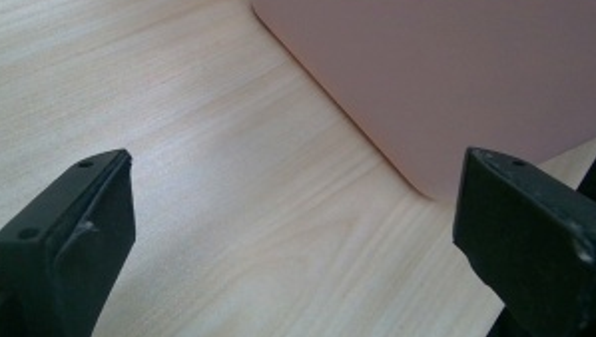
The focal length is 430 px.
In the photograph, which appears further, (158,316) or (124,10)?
(124,10)

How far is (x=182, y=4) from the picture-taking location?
215 mm

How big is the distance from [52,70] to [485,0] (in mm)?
171

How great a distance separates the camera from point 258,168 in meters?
0.20

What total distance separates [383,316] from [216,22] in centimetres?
16.1

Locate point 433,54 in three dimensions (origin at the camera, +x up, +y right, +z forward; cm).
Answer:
(4.6, 5.4, 17.7)

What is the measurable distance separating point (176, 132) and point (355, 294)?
0.10 metres

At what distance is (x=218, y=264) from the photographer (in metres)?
0.17

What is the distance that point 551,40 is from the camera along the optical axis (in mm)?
149

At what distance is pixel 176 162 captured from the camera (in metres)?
0.18

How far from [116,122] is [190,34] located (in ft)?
0.21

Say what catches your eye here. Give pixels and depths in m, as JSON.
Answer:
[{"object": "box wall", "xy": [469, 16], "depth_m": 0.160}]

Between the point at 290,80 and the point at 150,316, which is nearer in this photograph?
the point at 150,316

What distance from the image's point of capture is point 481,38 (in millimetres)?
162

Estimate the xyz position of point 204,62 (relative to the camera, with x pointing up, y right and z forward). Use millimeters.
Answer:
(52, -46, 206)

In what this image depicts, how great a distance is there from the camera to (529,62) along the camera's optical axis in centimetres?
15.6

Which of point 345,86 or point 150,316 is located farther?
point 345,86

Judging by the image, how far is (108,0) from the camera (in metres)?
0.20
